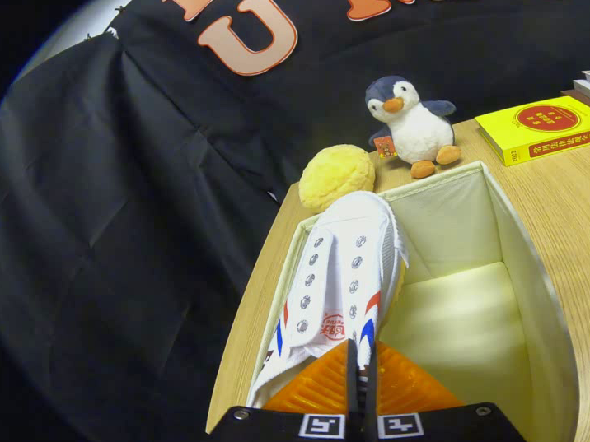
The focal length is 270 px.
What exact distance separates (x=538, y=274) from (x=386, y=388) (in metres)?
0.114

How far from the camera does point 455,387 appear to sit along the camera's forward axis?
7.62 inches

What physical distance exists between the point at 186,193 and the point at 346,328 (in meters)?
0.911

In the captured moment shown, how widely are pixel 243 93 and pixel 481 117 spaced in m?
0.729

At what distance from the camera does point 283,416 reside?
65mm

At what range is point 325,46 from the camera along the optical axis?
23.86 inches

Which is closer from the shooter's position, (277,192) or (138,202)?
(138,202)

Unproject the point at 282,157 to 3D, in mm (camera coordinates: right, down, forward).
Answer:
(-55, -267, 980)

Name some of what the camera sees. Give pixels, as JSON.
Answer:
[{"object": "open storage box", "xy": [525, 272]}]

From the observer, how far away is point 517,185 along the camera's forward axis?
318 millimetres

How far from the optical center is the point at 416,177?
0.487 m

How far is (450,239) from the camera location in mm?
247

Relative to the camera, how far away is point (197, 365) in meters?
0.769

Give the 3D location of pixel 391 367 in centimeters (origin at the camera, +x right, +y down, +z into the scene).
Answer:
(3.9, 7.5, 9.7)

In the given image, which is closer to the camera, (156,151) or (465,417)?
(465,417)

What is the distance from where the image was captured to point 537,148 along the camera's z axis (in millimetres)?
308

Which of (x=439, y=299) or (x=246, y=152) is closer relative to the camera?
(x=439, y=299)

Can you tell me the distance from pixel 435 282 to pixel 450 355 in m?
0.113
